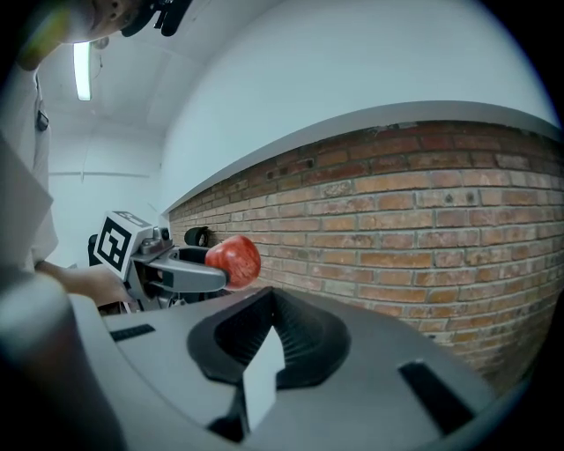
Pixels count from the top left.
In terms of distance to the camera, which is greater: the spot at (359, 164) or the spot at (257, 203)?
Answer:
That's the spot at (257, 203).
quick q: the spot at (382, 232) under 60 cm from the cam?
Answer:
yep
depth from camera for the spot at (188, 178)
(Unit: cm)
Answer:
I'd estimate 83.7 cm.
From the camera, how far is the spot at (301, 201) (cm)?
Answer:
49.8 cm, roughly.
